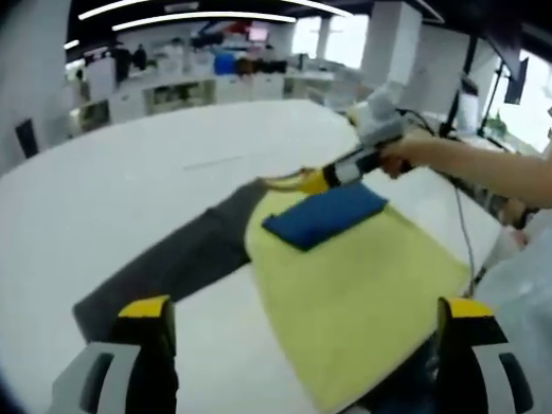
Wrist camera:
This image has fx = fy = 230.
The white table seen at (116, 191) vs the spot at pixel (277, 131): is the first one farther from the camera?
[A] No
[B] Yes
[A] No

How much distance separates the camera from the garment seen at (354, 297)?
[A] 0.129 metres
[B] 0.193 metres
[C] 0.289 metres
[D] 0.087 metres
[C] 0.289 metres

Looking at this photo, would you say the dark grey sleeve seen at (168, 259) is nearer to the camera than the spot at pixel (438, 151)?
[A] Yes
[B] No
[B] No

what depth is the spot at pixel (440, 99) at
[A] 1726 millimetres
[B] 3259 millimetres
[B] 3259 millimetres

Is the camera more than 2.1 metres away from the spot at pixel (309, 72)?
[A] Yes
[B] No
[A] Yes

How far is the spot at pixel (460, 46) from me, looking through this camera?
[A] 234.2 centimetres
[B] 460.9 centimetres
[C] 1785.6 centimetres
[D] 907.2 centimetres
[A] 234.2 centimetres

